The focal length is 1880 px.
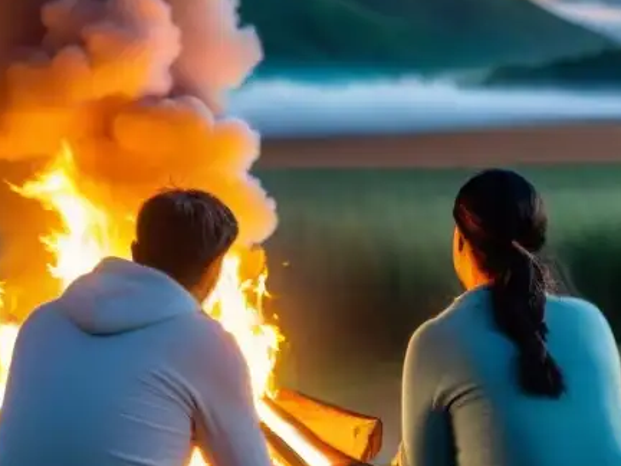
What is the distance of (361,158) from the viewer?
2674cm

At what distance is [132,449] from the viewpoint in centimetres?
539

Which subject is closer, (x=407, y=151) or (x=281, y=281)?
(x=281, y=281)

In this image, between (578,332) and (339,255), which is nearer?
(578,332)

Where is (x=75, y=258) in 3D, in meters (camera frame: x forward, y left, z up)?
(9.11, 1.13, -0.12)

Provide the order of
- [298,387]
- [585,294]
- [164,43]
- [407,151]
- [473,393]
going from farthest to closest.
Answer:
[407,151], [585,294], [298,387], [164,43], [473,393]

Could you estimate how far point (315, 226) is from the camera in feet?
78.9

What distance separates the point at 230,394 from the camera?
548 centimetres

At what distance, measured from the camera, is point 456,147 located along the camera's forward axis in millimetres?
28253

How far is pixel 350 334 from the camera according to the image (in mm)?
18642

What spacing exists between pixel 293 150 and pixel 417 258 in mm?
4862

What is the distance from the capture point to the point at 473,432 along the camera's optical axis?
6.18 meters

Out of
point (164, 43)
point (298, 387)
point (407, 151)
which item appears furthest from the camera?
point (407, 151)

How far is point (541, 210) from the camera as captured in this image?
624 cm

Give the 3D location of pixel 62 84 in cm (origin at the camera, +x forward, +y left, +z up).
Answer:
(929, 122, 73)

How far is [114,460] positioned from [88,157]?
415 centimetres

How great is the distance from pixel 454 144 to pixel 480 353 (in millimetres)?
22267

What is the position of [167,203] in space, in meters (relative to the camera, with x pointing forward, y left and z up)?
(5.62, 0.43, 0.09)

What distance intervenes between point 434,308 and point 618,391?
13.6 meters

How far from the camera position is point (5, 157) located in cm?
984

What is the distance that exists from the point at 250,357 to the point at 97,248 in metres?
1.01

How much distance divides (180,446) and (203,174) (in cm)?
422

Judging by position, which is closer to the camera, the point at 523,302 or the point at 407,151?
the point at 523,302
